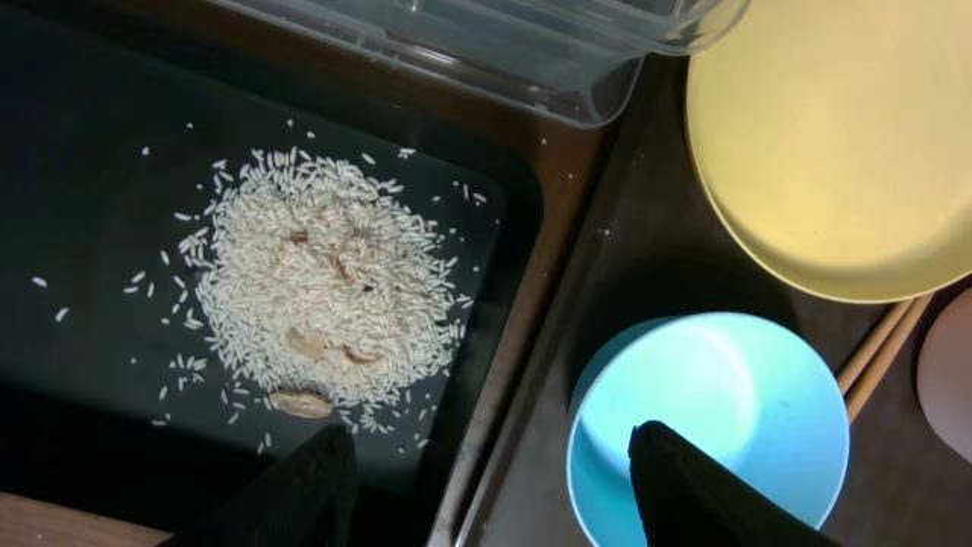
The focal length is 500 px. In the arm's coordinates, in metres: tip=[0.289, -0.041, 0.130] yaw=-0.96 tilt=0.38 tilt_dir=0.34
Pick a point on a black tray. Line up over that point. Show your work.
Black tray: pixel (99, 101)
Where the gripper would land: (457, 318)
Offset right in the picture: about -0.153 m
Offset up in the picture: about 0.095 m
Picture right, in the arm's axes = (cos(yaw), sin(yaw)) = (cos(-0.96), sin(-0.96)) = (0.574, -0.819)
Picture up, in the arm's axes = (-sin(yaw), cos(yaw)) = (0.819, 0.574)
Move = offset right * picture right + offset up * picture up = -0.153 * (0.574, -0.819) + 0.095 * (0.819, 0.574) = (-0.010, 0.180) m
Target = tip + move = (0.289, -0.041) + (-0.010, 0.180) = (0.279, 0.139) m
Distance to move = sqrt((-0.010)^2 + 0.180^2) = 0.180 m
Lined up to begin with (within 0.02 m)? 0.180 >= 0.02, so no
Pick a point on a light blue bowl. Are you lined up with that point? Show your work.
Light blue bowl: pixel (714, 373)
Where the gripper would land: (457, 318)
Offset right in the picture: about 0.126 m
Offset up in the picture: about -0.027 m
Picture right, in the arm's axes = (cos(yaw), sin(yaw)) = (cos(-0.96), sin(-0.96)) = (0.574, -0.819)
Picture up, in the arm's axes = (-sin(yaw), cos(yaw)) = (0.819, 0.574)
Move = offset right * picture right + offset up * picture up = 0.126 * (0.574, -0.819) + (-0.027) * (0.819, 0.574) = (0.050, -0.119) m
Target = tip + move = (0.289, -0.041) + (0.050, -0.119) = (0.339, -0.160) m
Distance to move = sqrt(0.050^2 + (-0.119)^2) = 0.129 m
Lined up (within 0.02 m)? 0.129 >= 0.02, so no
